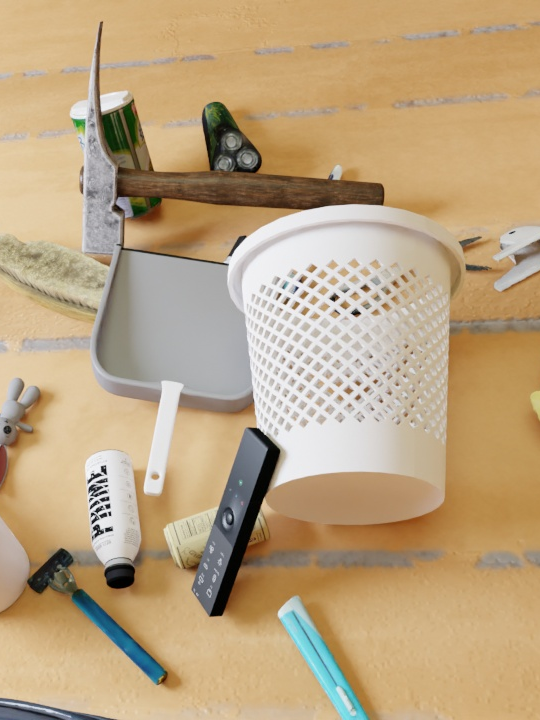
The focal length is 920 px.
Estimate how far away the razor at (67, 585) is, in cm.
72.7
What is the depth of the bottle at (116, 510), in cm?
76.4
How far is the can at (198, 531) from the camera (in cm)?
74.3
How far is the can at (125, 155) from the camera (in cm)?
95.7
